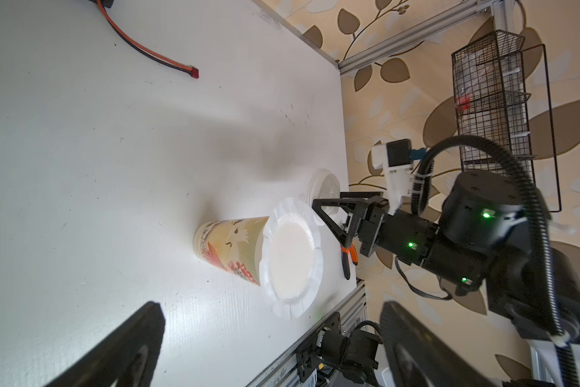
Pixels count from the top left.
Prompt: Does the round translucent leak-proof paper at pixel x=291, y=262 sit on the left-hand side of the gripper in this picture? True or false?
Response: false

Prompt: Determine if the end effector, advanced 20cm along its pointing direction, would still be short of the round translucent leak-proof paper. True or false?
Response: false

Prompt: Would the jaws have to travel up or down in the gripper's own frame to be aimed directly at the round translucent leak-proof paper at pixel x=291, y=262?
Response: down

